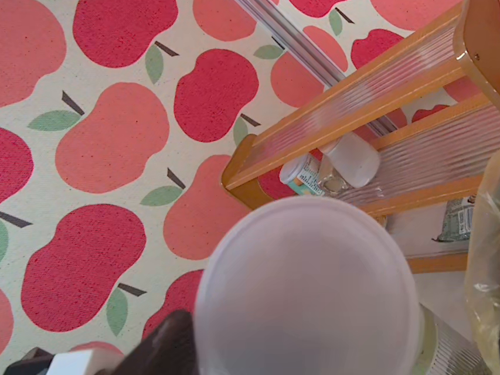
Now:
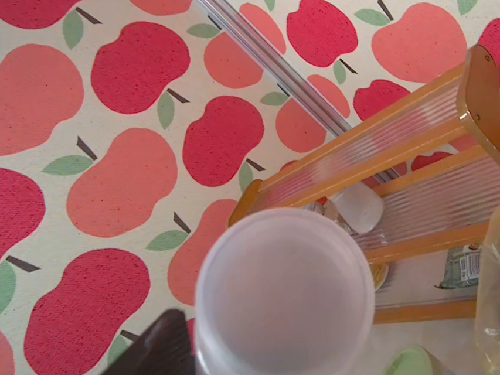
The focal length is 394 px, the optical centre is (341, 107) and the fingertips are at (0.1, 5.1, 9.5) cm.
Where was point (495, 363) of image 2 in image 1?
[485, 322]
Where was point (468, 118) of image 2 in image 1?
[465, 58]
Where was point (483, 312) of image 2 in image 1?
[475, 266]
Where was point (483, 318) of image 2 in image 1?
[474, 272]
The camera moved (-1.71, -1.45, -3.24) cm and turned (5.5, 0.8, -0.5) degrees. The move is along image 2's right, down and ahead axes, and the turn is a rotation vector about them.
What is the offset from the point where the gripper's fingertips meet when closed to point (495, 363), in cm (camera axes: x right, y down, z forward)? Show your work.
In image 1: (485, 322)
Lens distortion: small, but non-square pixels can throw off triangulation
Depth ≈ 20.9 cm
Right of the camera ≈ 8.2 cm
Down from the camera ≈ 12.7 cm
From the fingertips = (right, down, depth) − fingertips = (8.2, 12.7, 20.9) − (0.1, 5.1, 9.5) = (8.1, 7.6, 11.4) cm
Between the fingers? no
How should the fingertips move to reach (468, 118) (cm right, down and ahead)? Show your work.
In image 1: (465, 58)
Lens distortion: small, but non-square pixels can throw off triangulation
Depth ≈ 33.8 cm
Right of the camera = (x − centre x) × depth / focal length = (468 − 341) × 33.8 / 394 = 10.9 cm
Down from the camera = (y − centre y) × depth / focal length = (118 − 107) × 33.8 / 394 = 0.9 cm
From the fingertips = (right, down, depth) − fingertips = (10.9, 0.9, 33.8) − (0.1, 5.1, 9.5) = (10.8, -4.2, 24.3) cm
Between the fingers? no
